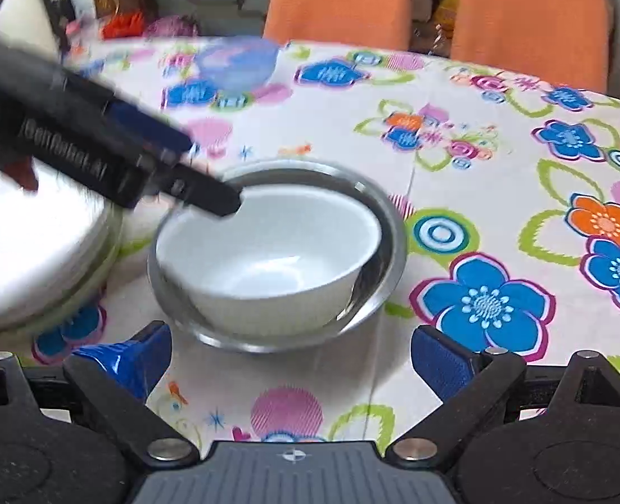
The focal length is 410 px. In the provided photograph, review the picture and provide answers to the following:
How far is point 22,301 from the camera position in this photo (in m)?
0.209

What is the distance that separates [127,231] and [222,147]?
12.5cm

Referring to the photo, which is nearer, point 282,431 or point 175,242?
point 282,431

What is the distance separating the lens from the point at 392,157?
35.3 centimetres

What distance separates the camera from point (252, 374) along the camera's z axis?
0.735ft

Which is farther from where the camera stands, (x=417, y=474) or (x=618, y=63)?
(x=618, y=63)

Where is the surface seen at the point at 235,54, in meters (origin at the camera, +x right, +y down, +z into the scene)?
(-0.091, -0.241, 0.469)

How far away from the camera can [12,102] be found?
0.113m

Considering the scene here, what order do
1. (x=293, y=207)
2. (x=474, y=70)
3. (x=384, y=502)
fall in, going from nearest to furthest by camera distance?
(x=384, y=502) < (x=293, y=207) < (x=474, y=70)

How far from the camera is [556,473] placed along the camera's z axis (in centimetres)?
4.7

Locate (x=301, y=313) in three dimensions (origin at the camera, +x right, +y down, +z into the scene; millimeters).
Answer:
(-4, 25, 172)

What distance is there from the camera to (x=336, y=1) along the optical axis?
2.804 feet

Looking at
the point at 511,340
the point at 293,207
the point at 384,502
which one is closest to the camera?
the point at 384,502

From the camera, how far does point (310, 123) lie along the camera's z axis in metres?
0.399

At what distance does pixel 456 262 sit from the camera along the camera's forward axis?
269mm

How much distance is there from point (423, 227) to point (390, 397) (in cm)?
13.1

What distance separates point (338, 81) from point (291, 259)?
0.940 ft

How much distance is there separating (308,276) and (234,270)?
4.6 cm

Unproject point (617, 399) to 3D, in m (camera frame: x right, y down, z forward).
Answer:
(0.065, 0.032, 0.067)

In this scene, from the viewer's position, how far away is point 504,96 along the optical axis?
428mm

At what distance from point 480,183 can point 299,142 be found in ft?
0.544

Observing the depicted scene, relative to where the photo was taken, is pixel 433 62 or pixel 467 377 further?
pixel 433 62

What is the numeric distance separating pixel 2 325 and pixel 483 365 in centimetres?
26.6
